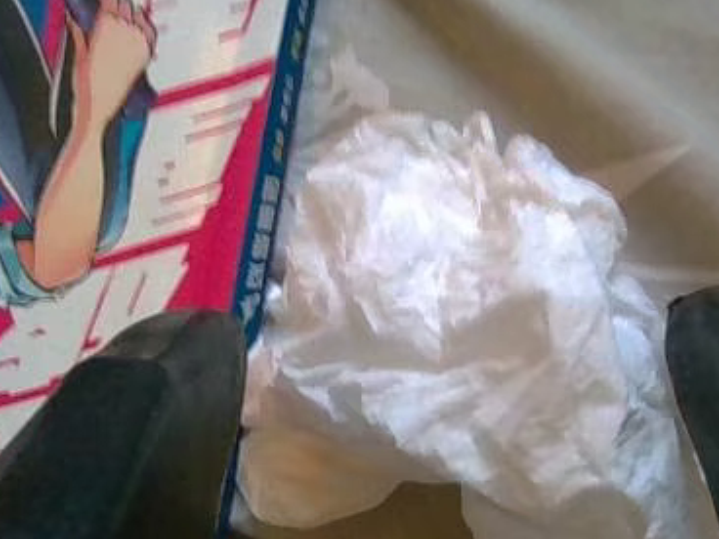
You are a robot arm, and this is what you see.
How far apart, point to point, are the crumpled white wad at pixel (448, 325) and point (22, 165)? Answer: 9.9 cm
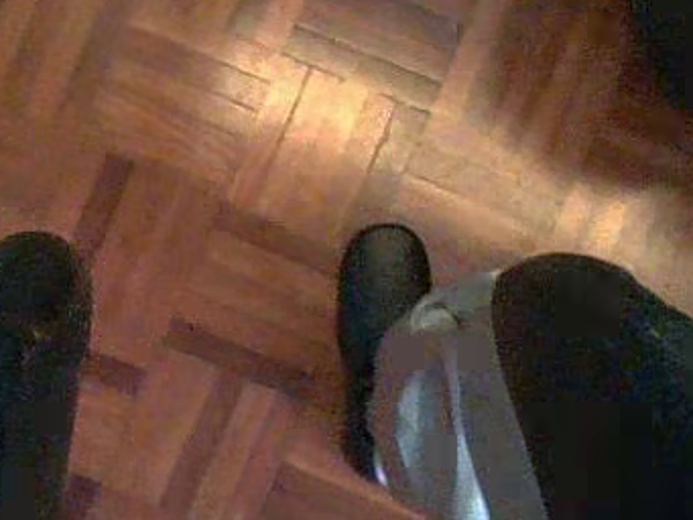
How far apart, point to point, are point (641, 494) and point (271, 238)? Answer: 57.3 cm
